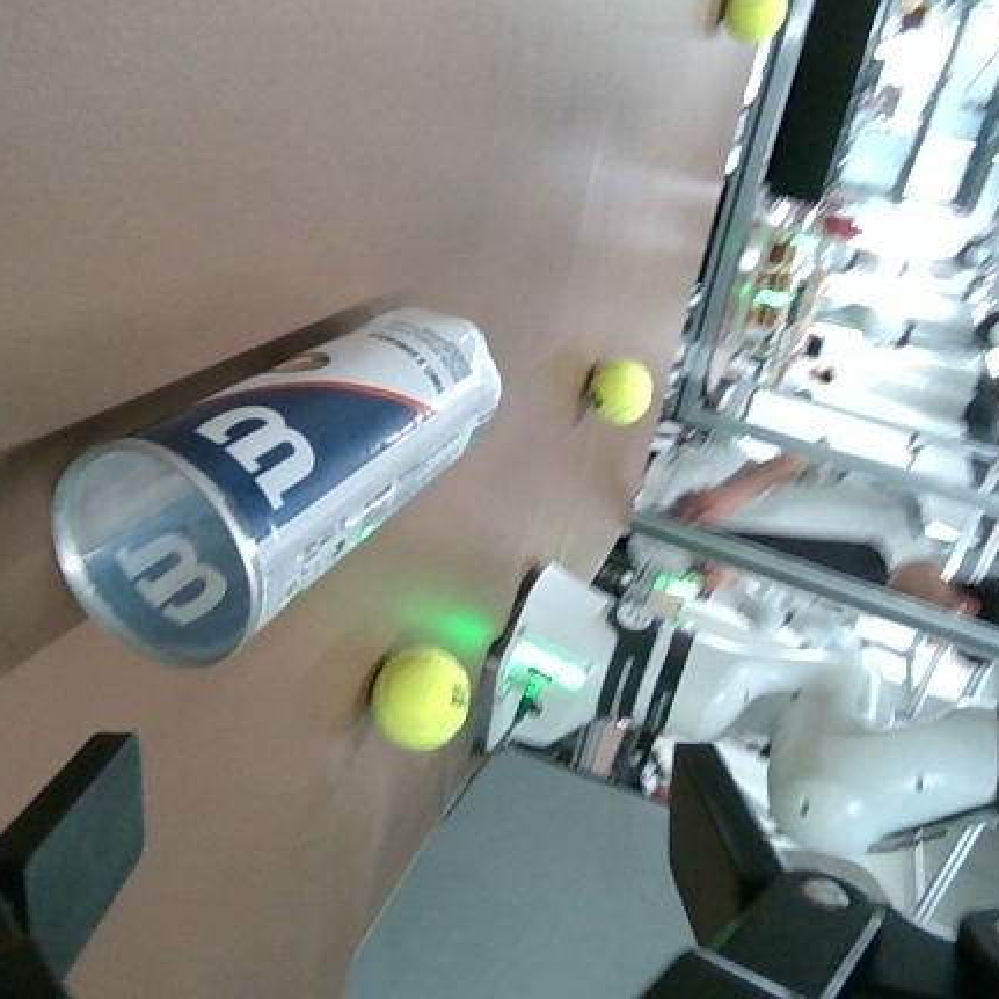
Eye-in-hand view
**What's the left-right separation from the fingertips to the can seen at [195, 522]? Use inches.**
Something like 2.7 in to the left.

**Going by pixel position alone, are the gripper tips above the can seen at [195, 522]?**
No.

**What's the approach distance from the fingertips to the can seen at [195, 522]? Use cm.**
Approx. 10.3 cm.

